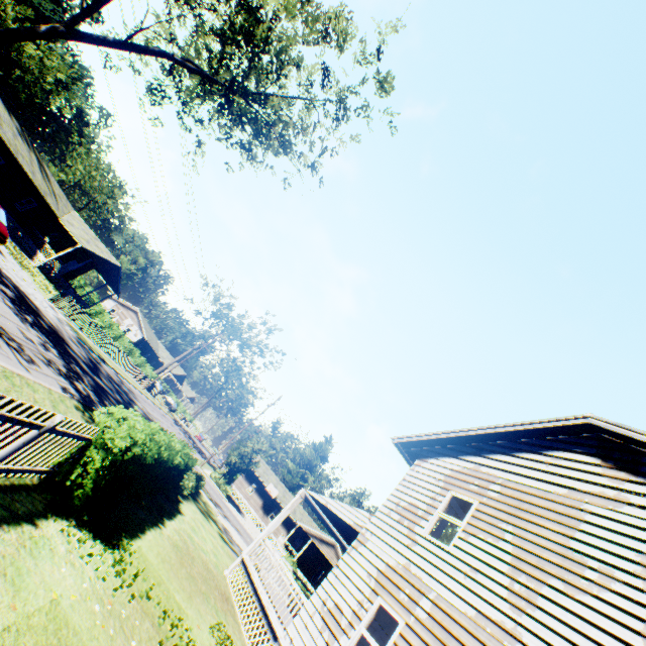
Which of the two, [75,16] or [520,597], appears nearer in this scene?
[520,597]

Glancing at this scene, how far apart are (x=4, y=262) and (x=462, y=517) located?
1052 inches

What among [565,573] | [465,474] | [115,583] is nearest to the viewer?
[115,583]

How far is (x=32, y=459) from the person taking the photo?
5430mm

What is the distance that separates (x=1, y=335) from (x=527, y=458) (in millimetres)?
16074

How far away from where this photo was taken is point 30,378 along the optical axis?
9.10m

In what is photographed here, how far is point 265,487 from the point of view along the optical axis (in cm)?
4897

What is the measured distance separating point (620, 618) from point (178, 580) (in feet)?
31.4

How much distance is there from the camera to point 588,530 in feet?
22.7

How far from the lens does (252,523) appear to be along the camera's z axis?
1807 inches

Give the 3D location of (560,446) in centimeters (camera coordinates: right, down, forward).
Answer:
(663, 345, 902)

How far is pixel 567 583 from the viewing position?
6363mm

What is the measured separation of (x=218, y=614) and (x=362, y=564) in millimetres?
4422

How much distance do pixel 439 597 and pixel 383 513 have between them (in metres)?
3.36

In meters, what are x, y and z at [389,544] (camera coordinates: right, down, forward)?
(1.97, 6.61, 9.64)

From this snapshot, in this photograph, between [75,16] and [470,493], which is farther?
[75,16]

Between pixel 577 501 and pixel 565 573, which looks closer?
pixel 565 573

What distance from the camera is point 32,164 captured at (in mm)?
31219

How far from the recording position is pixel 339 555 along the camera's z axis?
141 ft

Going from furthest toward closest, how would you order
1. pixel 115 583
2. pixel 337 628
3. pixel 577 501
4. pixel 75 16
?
pixel 75 16, pixel 337 628, pixel 577 501, pixel 115 583

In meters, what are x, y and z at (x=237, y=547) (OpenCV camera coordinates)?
(-5.38, 14.17, 20.38)

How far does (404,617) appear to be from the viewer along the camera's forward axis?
7.64 metres

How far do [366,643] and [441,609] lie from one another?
4.65 m
